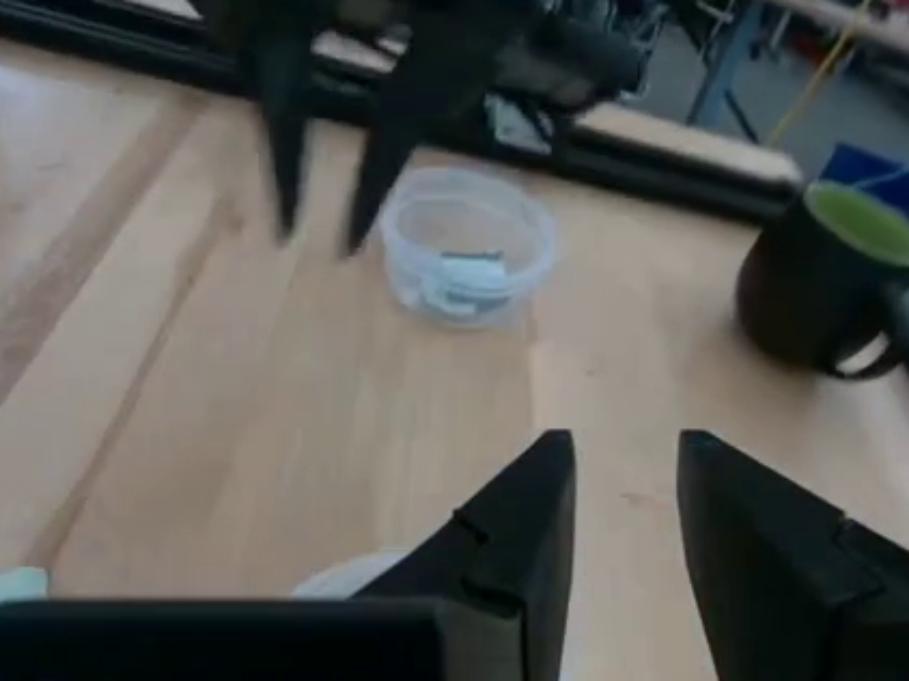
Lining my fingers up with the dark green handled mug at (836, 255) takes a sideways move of 6.4in right.
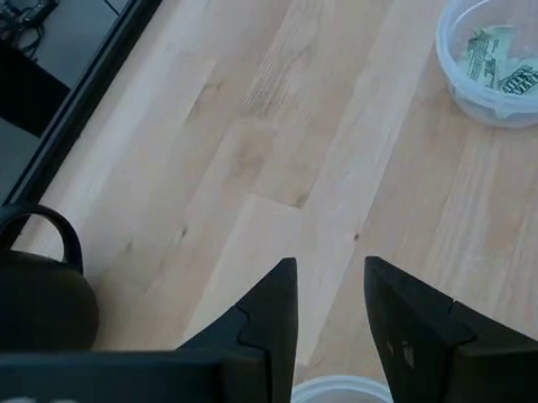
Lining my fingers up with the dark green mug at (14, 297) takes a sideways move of 7.1in left.
